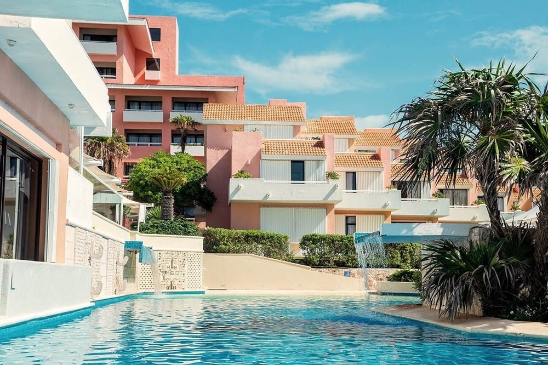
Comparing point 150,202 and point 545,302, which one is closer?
point 545,302

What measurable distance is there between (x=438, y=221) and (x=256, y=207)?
13022mm

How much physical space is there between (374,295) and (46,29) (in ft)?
66.3

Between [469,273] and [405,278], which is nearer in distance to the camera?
[469,273]

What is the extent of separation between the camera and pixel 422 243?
53.5 feet

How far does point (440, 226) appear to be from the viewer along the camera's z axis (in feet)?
51.3

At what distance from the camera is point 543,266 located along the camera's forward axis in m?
12.7

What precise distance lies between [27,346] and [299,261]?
26.4 m

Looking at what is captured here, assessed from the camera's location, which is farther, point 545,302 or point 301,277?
point 301,277

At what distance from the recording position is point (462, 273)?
42.6ft

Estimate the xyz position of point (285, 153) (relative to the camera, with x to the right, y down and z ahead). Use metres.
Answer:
(0.70, -1.79, 39.09)

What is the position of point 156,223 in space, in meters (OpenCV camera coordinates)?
(-6.34, 2.20, 33.88)

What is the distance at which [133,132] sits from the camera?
168 ft

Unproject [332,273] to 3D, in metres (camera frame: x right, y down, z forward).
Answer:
(3.07, 4.75, 32.69)

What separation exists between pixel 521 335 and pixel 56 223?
10776 mm

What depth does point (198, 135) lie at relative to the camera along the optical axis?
51.8m

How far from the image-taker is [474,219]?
4244 centimetres

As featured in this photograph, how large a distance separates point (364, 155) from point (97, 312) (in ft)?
96.5

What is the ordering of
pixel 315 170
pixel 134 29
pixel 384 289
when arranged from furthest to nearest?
1. pixel 134 29
2. pixel 315 170
3. pixel 384 289

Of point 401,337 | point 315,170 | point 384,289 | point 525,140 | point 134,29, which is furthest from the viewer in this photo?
point 134,29

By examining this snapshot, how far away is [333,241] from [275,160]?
747 centimetres

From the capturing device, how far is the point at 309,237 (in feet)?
114

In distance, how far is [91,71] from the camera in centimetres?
1559
